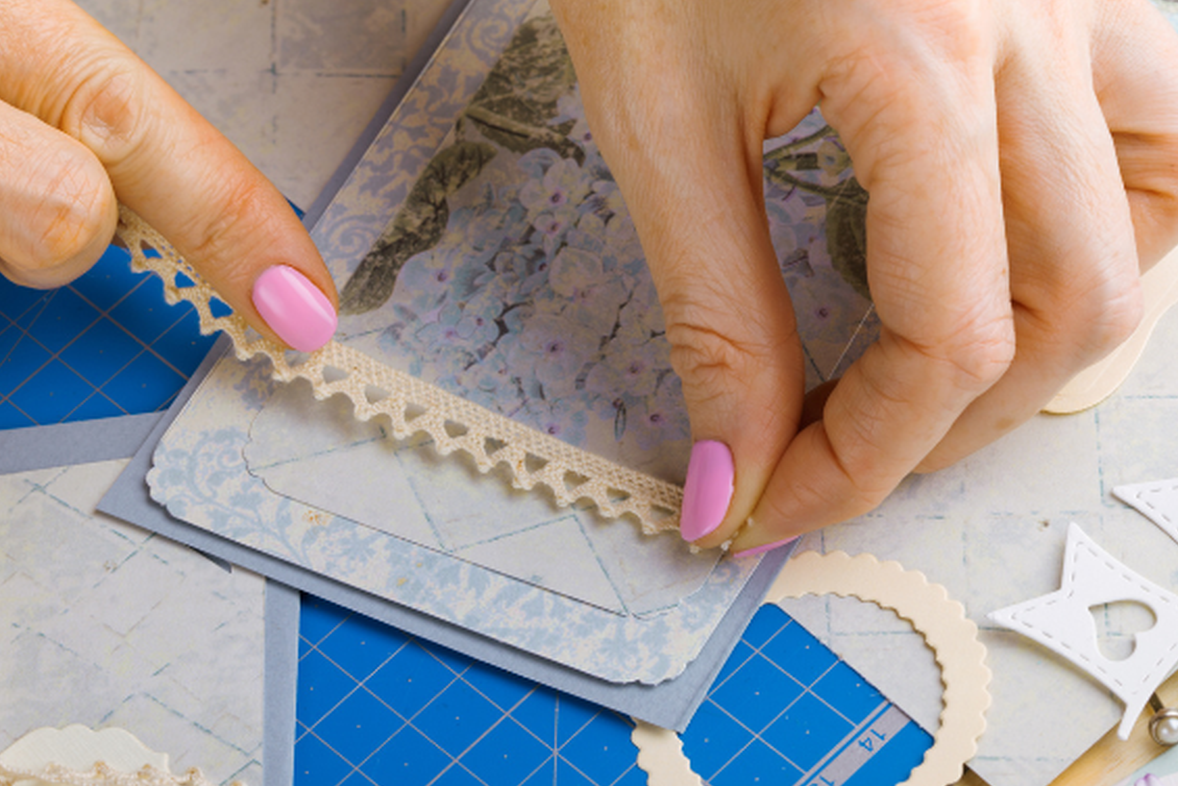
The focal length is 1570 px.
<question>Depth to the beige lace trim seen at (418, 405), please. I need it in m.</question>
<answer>0.260</answer>
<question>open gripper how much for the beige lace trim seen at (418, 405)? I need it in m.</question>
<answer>0.010</answer>
